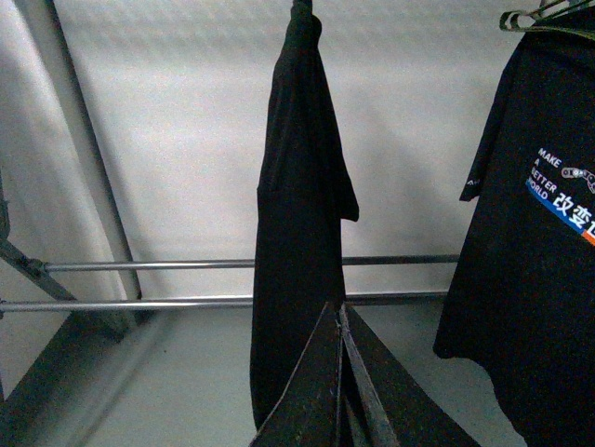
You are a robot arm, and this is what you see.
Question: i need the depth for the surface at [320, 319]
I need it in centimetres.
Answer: 8.8

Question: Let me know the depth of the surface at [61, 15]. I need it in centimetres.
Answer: 107.6

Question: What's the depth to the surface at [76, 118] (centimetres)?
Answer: 120.0

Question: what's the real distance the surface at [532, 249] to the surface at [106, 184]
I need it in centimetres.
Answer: 132.1

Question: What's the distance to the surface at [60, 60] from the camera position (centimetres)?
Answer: 113.3

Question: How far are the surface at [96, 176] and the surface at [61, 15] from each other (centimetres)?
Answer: 49.2

